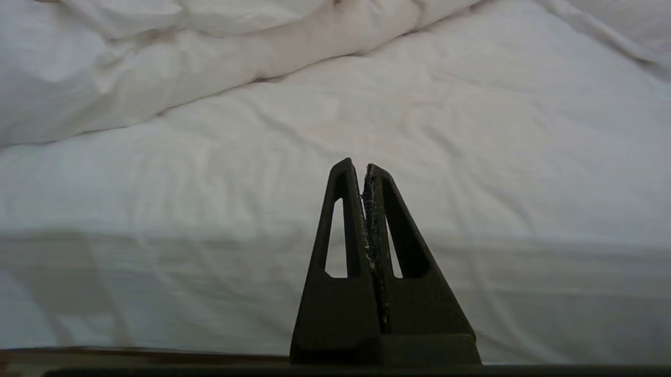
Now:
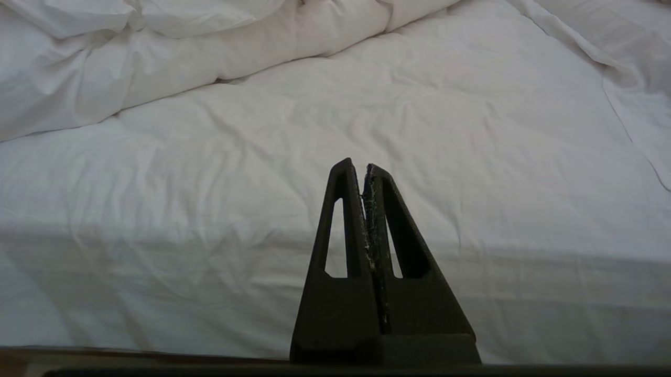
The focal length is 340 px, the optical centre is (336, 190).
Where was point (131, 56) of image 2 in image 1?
[180, 55]
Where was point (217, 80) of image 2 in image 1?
[257, 79]
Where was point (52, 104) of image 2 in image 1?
[105, 103]
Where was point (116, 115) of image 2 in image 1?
[162, 114]
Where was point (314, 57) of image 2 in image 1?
[349, 55]
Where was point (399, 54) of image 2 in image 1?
[434, 52]
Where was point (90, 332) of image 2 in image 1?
[141, 333]
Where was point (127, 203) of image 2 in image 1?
[188, 202]
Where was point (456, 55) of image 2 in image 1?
[491, 52]
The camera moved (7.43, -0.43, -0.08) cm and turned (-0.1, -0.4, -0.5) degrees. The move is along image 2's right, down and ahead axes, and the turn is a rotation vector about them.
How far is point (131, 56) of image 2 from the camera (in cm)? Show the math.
In image 1: (180, 55)
Lens distortion: small
Without the rotation = (180, 55) rotated by (0.1, 0.4, 0.5) degrees = (184, 53)
Disparity in x = 184 − 131 = 53 px
Pixels from centre = 184 − 336 = -152 px
Depth = (focal length × move right − pixels from centre × move ahead) / disparity = (340 × 7.43 − (-152) × (-0.08)) / 53 = (2526.2 − 12.16) / 53 = 2514.04 / 53 = 47.4 cm
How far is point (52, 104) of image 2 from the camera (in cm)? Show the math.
In image 1: (105, 103)
Lens distortion: small
Without the rotation = (105, 103) rotated by (0.1, 0.4, 0.5) degrees = (109, 101)
Disparity in x = 109 − 52 = 57 px
Pixels from centre = 109 − 336 = -227 px
Depth = (focal length × move right − pixels from centre × move ahead) / disparity = (340 × 7.43 − (-227) × (-0.08)) / 57 = (2526.2 − 18.16) / 57 = 2508.04 / 57 = 44.0 cm
